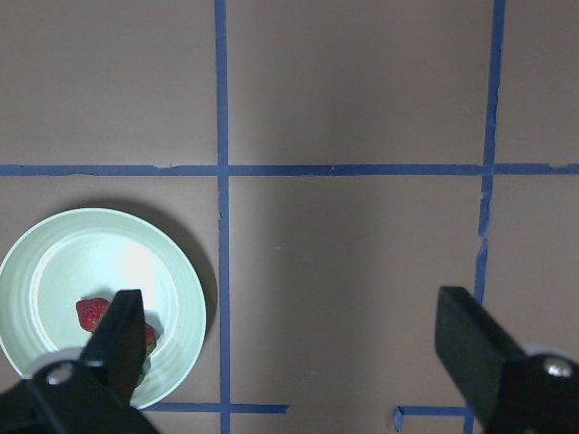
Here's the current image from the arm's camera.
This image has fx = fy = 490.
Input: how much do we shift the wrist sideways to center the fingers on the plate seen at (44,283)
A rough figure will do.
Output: left: 22 cm
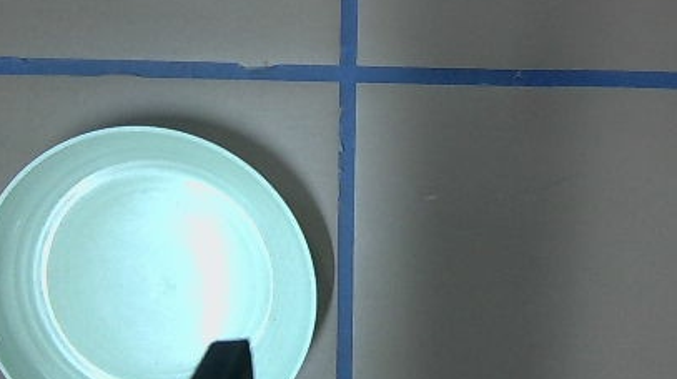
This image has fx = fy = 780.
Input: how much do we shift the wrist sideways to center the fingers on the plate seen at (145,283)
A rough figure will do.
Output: left: 19 cm
